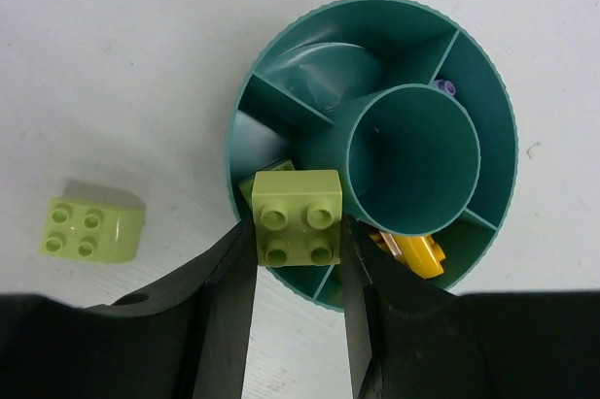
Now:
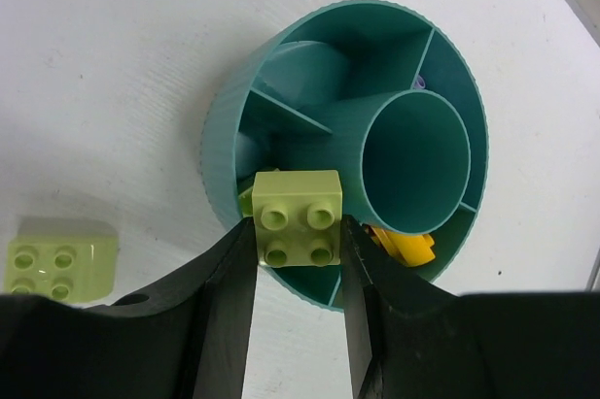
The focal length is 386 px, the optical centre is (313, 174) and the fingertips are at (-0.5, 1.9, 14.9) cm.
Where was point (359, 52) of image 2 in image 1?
[391, 55]
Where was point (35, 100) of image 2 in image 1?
[92, 81]
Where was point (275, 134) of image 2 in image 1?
[295, 128]
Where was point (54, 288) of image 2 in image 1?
[81, 245]
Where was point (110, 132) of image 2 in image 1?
[150, 115]
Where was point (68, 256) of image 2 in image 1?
[96, 219]
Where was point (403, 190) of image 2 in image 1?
[414, 195]
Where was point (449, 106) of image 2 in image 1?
[459, 106]
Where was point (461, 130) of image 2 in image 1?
[471, 132]
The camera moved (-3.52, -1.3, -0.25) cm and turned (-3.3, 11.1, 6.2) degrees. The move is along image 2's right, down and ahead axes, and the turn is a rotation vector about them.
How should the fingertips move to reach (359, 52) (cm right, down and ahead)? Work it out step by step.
In image 1: (391, 55)
Lens distortion: small
Without the rotation = (391, 55) rotated by (3.3, -11.1, -6.2) degrees = (302, 29)
Shift in x = 302 - 359 = -57 px
Pixels from centre = 302 - 313 = -11 px
Depth = (focal length * move right - pixels from centre * move ahead) / shift = (386 * (-3.52) - (-11) * (-0.25)) / (-57) = (-1358.72 - 2.75) / (-57) = -1361.47 / (-57) = 23.9 cm
Right of the camera = (x - centre x) * depth / focal length = (359 - 313) * 23.9 / 386 = 2.8 cm
Down from the camera = (y - centre y) * depth / focal length = (52 - 174) * 23.9 / 386 = -7.6 cm
From the fingertips = (right, down, depth) - fingertips = (2.8, -7.6, 23.9) - (-0.5, 1.9, 14.9) = (3.3, -9.5, 9.0) cm
Between the fingers? no
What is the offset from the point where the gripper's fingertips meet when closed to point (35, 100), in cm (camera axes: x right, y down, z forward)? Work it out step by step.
In image 1: (92, 81)
Lens distortion: small
Without the rotation = (92, 81) rotated by (3.3, -11.1, -6.2) degrees = (-38, 74)
Shift in x = -38 - 35 = -73 px
Pixels from centre = -38 - 313 = -351 px
Depth = (focal length * move right - pixels from centre * move ahead) / shift = (386 * (-3.52) - (-351) * (-0.25)) / (-73) = (-1358.72 - 87.75) / (-73) = -1446.47 / (-73) = 19.8 cm
Right of the camera ~ -14.4 cm
Down from the camera ~ -3.9 cm
From the fingertips = (right, down, depth) - fingertips = (-14.4, -3.9, 19.8) - (-0.5, 1.9, 14.9) = (-13.9, -5.8, 4.9) cm
Between the fingers? no
